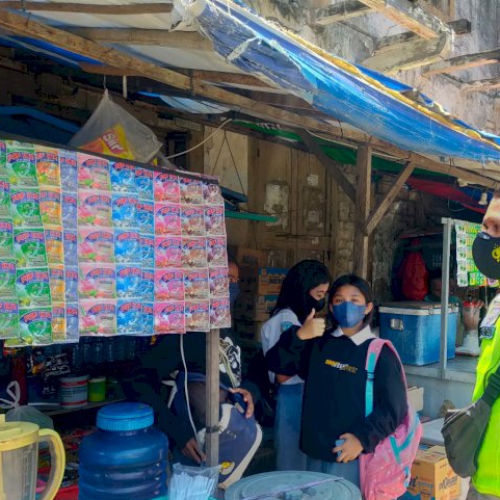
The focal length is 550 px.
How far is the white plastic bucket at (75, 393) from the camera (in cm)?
404.7
